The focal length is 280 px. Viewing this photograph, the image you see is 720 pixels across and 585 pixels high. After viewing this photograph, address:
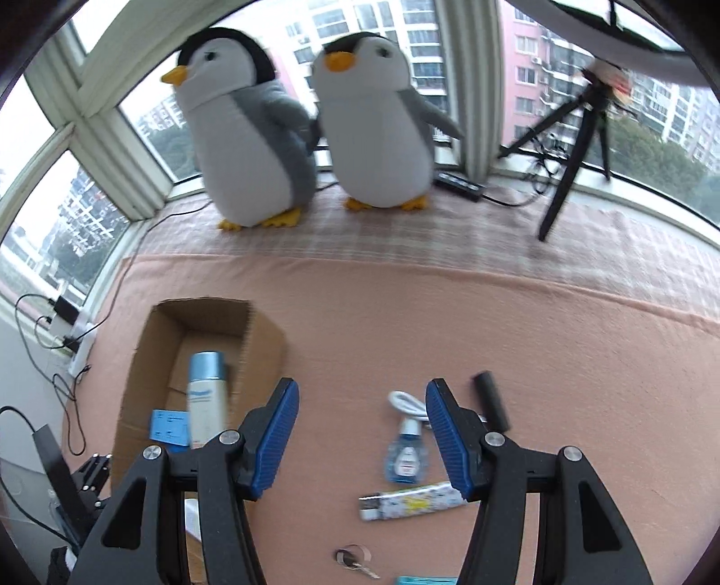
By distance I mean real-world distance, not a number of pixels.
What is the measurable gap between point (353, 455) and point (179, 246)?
450 millimetres

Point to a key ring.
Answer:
(353,558)

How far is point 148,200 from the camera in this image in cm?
49.6

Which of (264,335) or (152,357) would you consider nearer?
(264,335)

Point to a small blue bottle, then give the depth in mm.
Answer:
[405,457], 180 mm

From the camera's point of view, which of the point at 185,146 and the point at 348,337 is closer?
the point at 348,337

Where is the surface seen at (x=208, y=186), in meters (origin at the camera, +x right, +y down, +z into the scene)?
(-0.215, -0.177, 0.320)

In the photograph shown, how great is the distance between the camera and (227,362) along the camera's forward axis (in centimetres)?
26.6

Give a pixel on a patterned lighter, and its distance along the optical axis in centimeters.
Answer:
(411, 500), 16.9 centimeters

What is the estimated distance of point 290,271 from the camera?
30.9 centimetres

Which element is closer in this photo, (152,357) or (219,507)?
(219,507)

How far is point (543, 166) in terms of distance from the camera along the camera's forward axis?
23.1 centimetres

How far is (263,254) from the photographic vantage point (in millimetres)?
341

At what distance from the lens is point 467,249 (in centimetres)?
27.1

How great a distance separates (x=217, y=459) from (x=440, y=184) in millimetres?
362

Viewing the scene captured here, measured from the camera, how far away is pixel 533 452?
6.8cm

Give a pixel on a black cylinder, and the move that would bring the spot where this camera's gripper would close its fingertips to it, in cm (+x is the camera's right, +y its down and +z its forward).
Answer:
(492, 398), offset (9.8, 2.8, 5.7)

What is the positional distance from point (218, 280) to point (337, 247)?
0.169 meters

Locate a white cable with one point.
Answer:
(407, 404)

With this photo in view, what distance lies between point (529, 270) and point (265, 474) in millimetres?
280

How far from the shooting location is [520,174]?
0.297 metres

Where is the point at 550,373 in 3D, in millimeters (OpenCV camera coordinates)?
(161, 52, 194)
